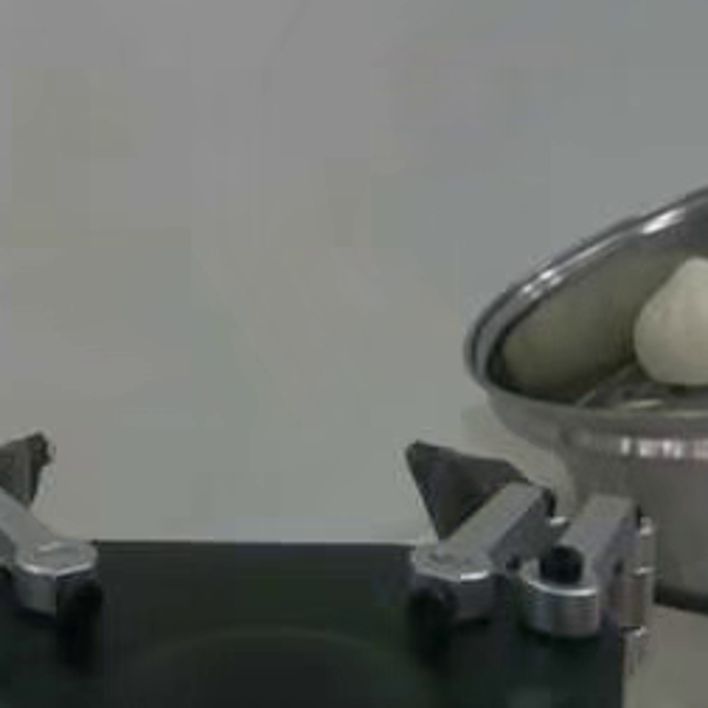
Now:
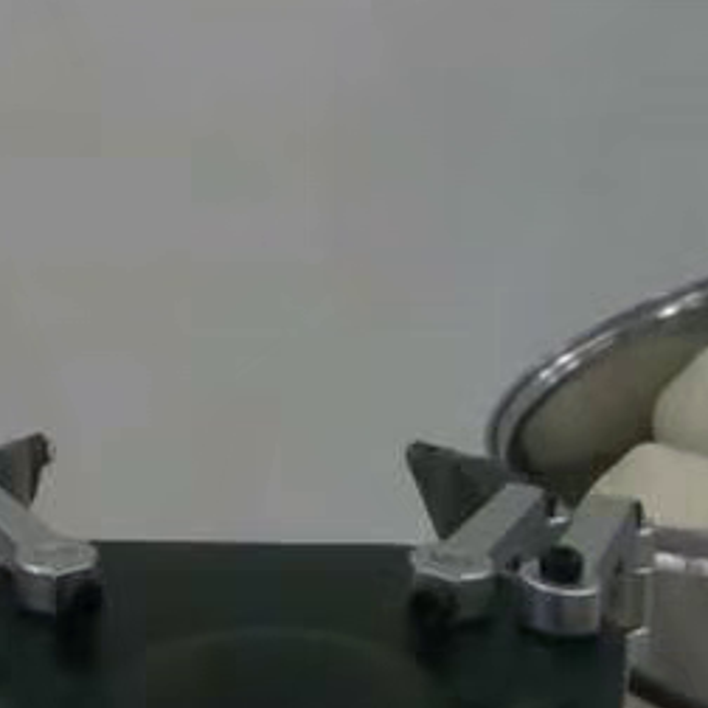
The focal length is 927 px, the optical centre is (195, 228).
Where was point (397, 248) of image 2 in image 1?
[384, 180]
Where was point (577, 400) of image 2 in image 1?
[559, 315]
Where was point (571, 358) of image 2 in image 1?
[554, 274]
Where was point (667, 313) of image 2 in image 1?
[651, 229]
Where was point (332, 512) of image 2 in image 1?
[323, 443]
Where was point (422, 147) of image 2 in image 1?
[409, 78]
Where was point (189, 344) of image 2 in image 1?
[179, 279]
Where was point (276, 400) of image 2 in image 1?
[266, 333]
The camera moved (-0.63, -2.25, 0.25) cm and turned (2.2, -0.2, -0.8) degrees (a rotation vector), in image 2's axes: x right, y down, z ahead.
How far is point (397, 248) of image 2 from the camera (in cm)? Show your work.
In image 1: (384, 180)
Lens distortion: small
Corrected for the turn = (384, 180) rotated by (-2.2, 0.2, 0.8) degrees = (388, 218)
Shift in y = 218 − 248 = -30 px
Pixels from centre = 218 − 228 = -10 px
Depth = (focal length × move down − pixels from centre × move ahead) ÷ shift = (927 × (-2.25) − (-10) × 0.25) ÷ (-30) = (-2085.75 − (-2.5)) ÷ (-30) = -2083.25 ÷ (-30) = 69.4 cm
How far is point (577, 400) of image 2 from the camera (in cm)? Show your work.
In image 1: (559, 315)
Lens distortion: small
Corrected for the turn = (559, 315) rotated by (-2.2, 0.2, 0.8) degrees = (563, 356)
Shift in y = 356 − 400 = -44 px
Pixels from centre = 356 − 228 = 128 px
Depth = (focal length × move down − pixels from centre × move ahead) ÷ shift = (927 × (-2.25) − 128 × 0.25) ÷ (-44) = (-2085.75 − 32) ÷ (-44) = -2117.75 ÷ (-44) = 48.1 cm
